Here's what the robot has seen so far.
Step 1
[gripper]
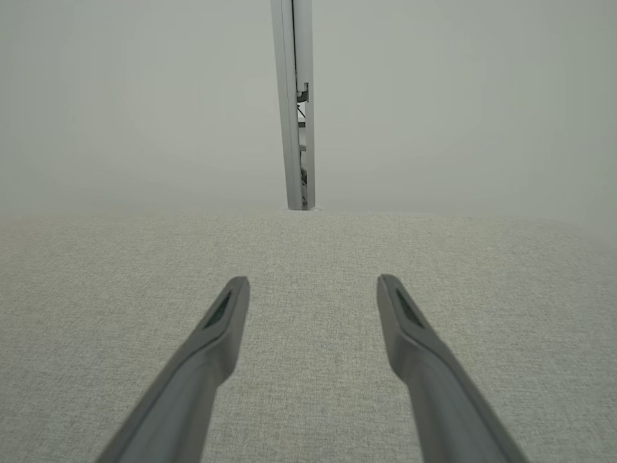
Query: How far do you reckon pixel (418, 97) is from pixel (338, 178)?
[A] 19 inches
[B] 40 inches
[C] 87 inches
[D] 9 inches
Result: D
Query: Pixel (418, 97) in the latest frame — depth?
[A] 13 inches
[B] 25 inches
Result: B
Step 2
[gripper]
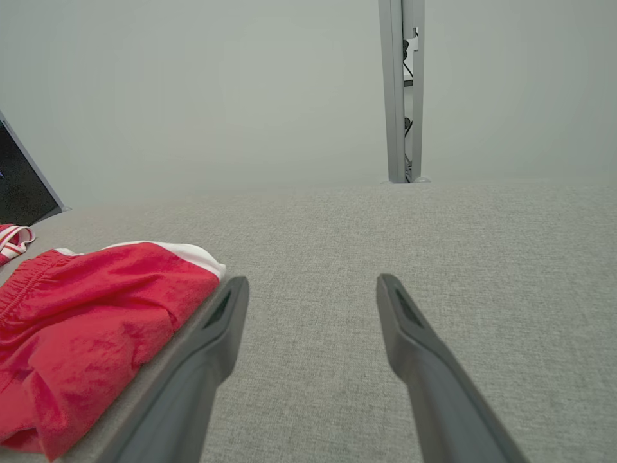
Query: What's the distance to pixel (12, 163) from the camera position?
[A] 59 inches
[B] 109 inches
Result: A
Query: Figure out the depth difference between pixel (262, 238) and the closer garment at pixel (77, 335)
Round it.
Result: 5 inches
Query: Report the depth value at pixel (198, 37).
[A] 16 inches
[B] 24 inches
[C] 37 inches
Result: B
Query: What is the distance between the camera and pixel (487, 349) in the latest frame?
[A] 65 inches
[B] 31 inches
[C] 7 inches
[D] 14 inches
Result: C
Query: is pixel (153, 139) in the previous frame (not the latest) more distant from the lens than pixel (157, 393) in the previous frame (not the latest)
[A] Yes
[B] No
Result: A
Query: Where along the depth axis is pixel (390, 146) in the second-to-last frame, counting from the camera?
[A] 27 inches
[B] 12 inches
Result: A
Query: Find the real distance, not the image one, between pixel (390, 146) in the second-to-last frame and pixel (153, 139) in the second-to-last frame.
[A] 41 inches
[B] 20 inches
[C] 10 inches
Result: B
